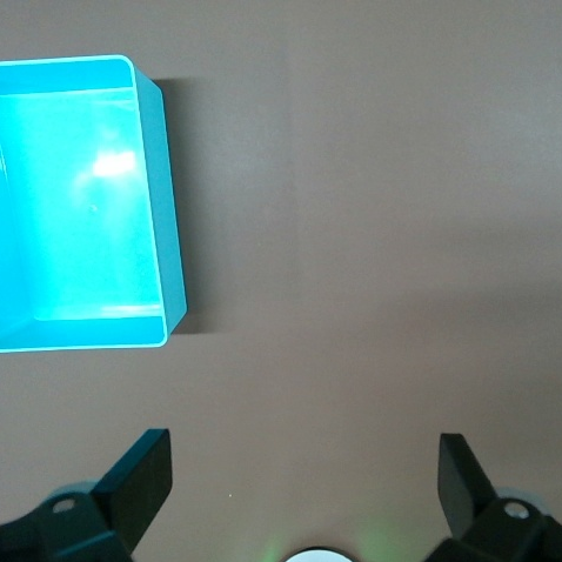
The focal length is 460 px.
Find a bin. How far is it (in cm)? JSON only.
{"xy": [67, 200], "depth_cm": 60.5}
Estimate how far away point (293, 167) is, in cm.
59.0
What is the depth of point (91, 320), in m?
0.63
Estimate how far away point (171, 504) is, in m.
0.70
